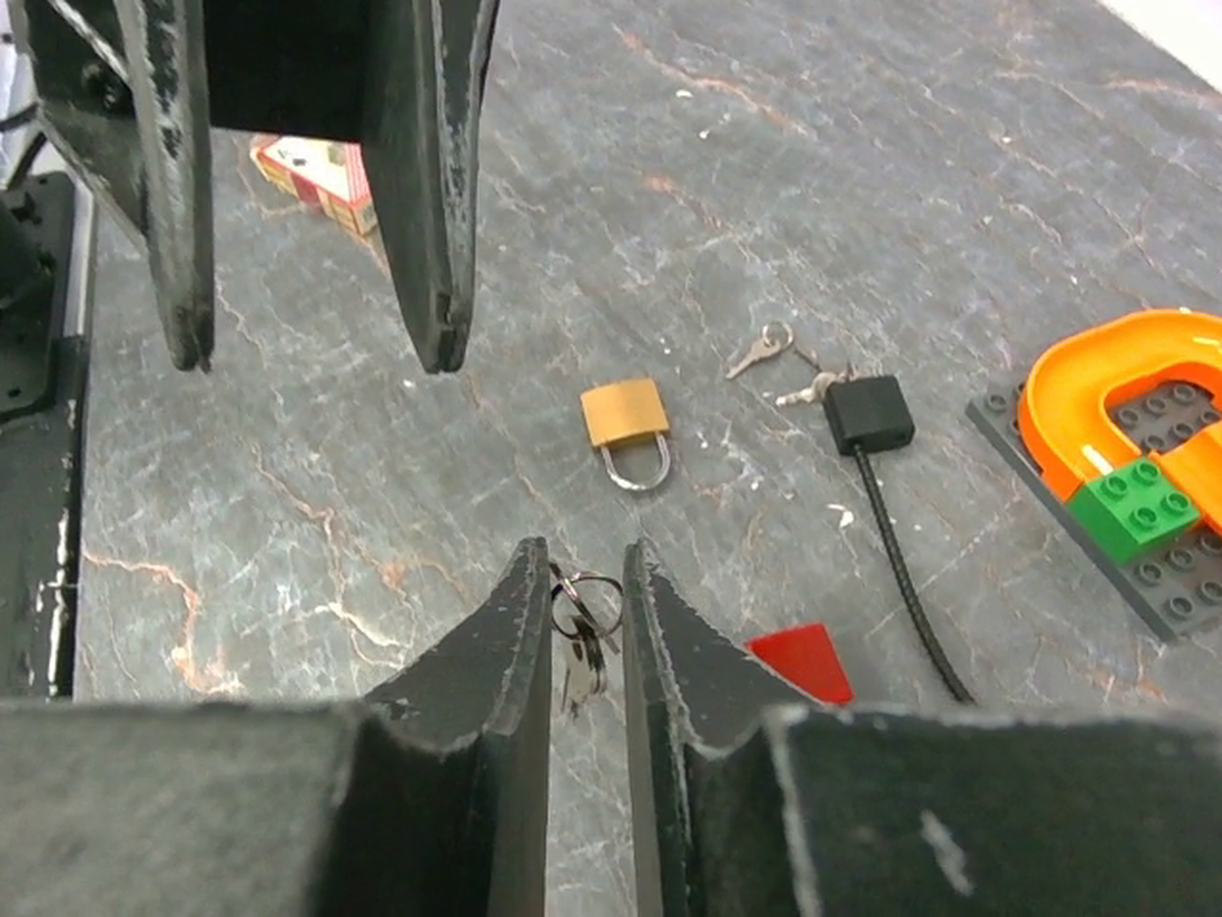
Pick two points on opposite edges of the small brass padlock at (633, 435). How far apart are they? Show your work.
Actual size ≈ 3.6 cm
Opposite edges: (594, 447), (670, 425)
Size in the image = √((670 − 594)² + (447 − 425)²) = 79 px
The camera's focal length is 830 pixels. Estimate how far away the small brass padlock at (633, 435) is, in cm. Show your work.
Depth = focal length × actual size ÷ size in the image = 830 × 3.6 ÷ 79 = 37.8 cm
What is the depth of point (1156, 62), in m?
0.55
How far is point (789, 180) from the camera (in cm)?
49.3
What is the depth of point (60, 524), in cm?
37.9
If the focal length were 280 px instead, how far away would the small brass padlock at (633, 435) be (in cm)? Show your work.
Depth = focal length × actual size ÷ size in the image = 280 × 3.6 ÷ 79 = 12.8 cm
